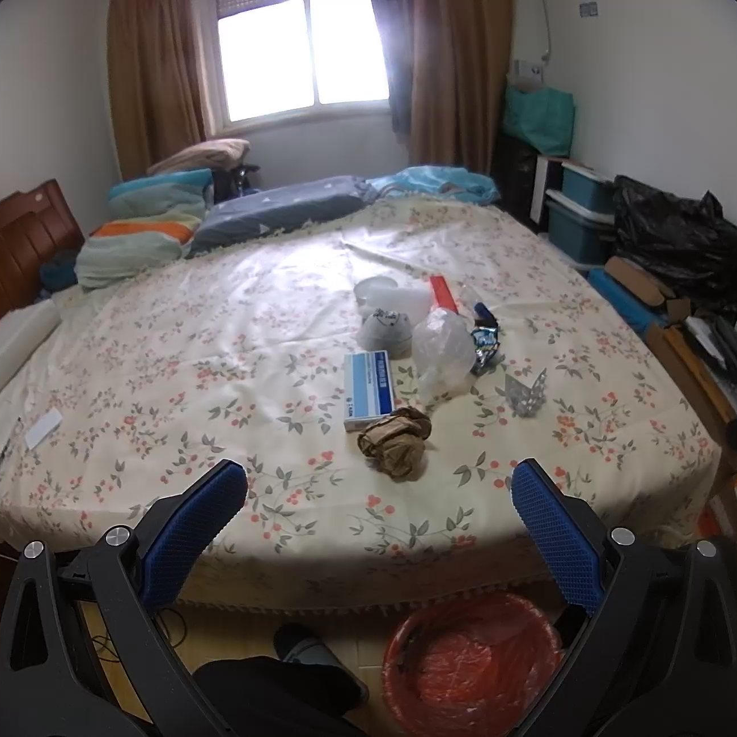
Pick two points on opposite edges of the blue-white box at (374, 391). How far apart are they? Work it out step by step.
Real span ≈ 6.3 cm
Opposite edges: (345, 391), (392, 391)
Span in pixels = 392 − 345 = 47 px
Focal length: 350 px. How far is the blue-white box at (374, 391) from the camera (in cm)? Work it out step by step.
Depth = focal length × real span / span in pixels = 350 × 6.3 / 47 = 46.9 cm
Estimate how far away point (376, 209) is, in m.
0.997
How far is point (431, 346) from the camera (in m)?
0.445
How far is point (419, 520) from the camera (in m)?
0.344
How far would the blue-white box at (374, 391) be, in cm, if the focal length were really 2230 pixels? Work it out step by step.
Depth = focal length × real span / span in pixels = 2230 × 6.3 / 47 = 298.9 cm
